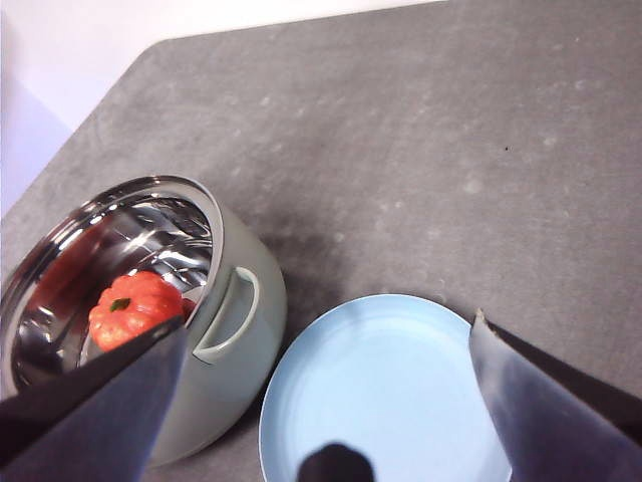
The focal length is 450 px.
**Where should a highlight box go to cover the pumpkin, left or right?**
Left

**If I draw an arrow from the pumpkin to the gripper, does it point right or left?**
Right

